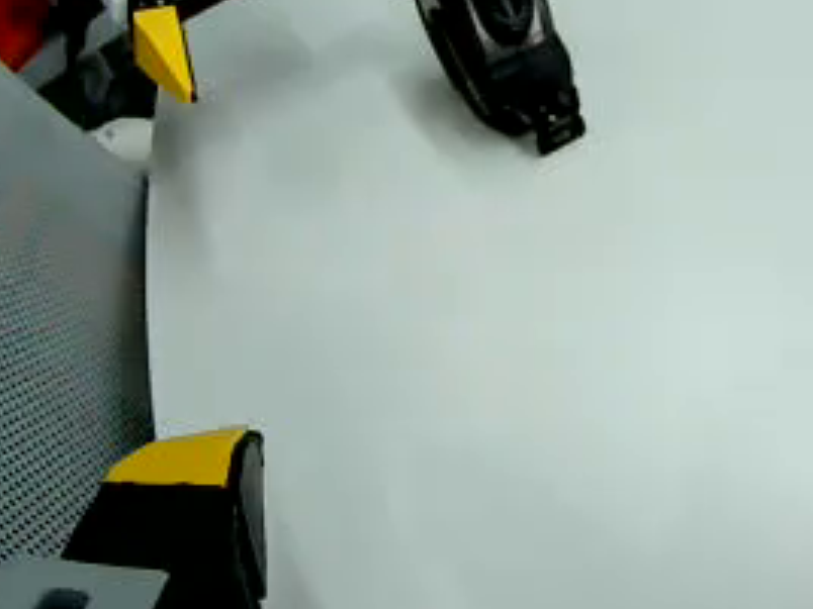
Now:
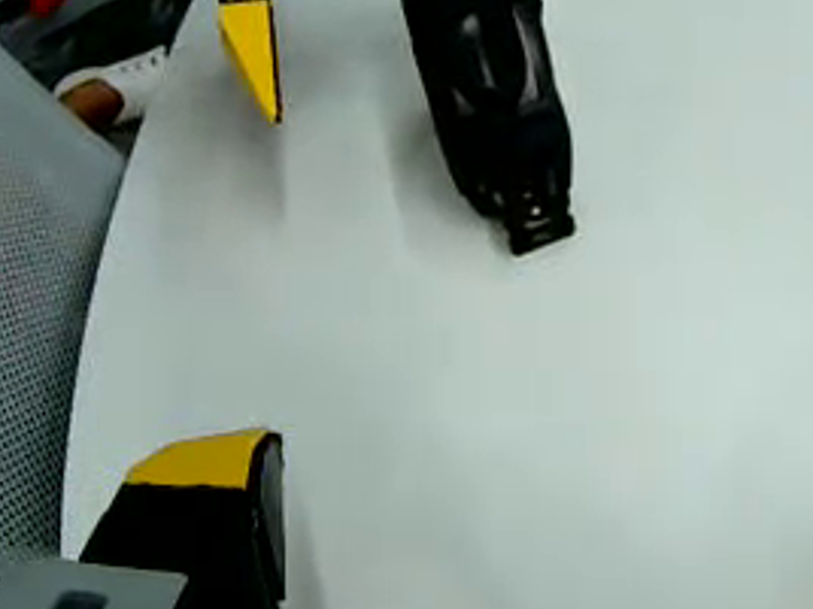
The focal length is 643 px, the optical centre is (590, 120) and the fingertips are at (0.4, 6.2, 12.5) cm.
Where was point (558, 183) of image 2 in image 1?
[569, 100]
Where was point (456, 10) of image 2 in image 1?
out of view
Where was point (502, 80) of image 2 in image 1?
[517, 13]
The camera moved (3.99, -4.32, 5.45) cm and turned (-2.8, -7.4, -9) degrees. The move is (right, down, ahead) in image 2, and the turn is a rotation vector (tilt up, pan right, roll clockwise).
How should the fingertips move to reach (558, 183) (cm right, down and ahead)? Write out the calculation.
Match in image 1: (569, 100)
Lens distortion: small
Without the rotation = (569, 100) rotated by (2.8, 7.4, 9) degrees = (658, 72)
Disparity in y = 72 - 183 = -111 px
Pixels from centre = 72 - 120 = -48 px
Depth = (focal length * move down - pixels from centre * move ahead) / disparity = (643 * (-4.32) - (-48) * 5.45) / (-111) = (-2777.76 - (-261.6)) / (-111) = -2516.16 / (-111) = 22.7 cm
Right of the camera = (x - centre x) * depth / focal length = (558 - 590) * 22.7 / 643 = -1.1 cm
Down from the camera = (y - centre y) * depth / focal length = (183 - 120) * 22.7 / 643 = 2.2 cm
Offset = (right, down, depth) - fingertips = (-1.1, 2.2, 22.7) - (0.4, 6.2, 12.5) = (-1.5, -4.0, 10.2) cm
Between the fingers? no
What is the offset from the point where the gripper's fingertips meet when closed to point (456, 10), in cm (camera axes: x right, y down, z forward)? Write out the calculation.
Match in image 1: out of view, so can't triangulate
Depth: about 20.8 cm
Right of the camera: about -4.5 cm
Down from the camera: about -3.7 cm
Offset = (right, down, depth) - fingertips = (-4.5, -3.7, 20.8) - (0.4, 6.2, 12.5) = (-4.9, -9.9, 8.3) cm
Between the fingers? no
